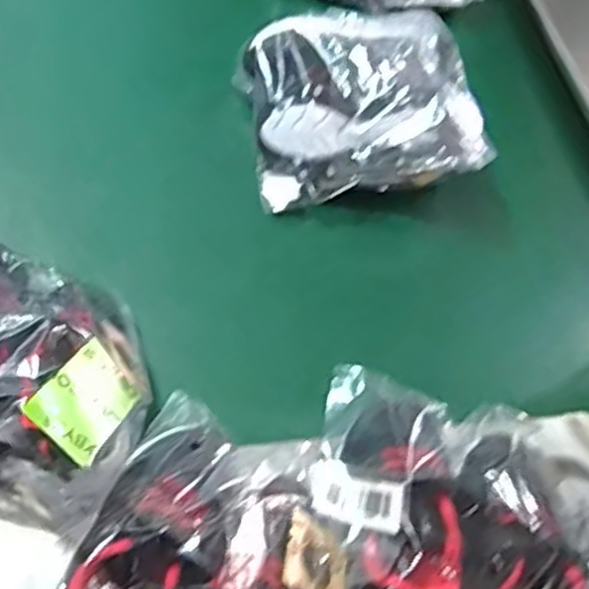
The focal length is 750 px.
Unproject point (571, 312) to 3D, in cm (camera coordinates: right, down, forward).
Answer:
(22.1, 1.5, 64.1)

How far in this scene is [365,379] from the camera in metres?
0.522

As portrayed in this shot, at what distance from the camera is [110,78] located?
0.747 meters

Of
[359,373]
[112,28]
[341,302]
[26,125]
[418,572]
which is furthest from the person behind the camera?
[112,28]

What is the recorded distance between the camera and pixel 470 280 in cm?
63.6

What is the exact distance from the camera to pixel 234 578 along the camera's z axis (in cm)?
37.3

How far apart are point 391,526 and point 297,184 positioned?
330mm

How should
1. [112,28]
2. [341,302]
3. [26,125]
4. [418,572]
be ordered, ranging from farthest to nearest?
[112,28] → [26,125] → [341,302] → [418,572]

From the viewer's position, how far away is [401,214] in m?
0.663

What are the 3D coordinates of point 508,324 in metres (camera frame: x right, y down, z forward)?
(0.166, 0.024, 0.616)

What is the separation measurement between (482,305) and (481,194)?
127mm

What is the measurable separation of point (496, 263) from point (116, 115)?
14.92 inches

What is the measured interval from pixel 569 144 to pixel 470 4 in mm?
178

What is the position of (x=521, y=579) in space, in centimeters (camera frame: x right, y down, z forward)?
(11.8, 15.0, 41.3)

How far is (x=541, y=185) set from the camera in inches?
29.70

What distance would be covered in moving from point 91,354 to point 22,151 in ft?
1.006

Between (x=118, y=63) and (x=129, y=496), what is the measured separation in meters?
0.500

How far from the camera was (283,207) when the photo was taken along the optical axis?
2.142 feet

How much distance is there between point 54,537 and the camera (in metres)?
0.448

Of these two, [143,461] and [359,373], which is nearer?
[143,461]

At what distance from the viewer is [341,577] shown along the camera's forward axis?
1.321 feet

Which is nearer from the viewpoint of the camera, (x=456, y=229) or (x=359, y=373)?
(x=359, y=373)
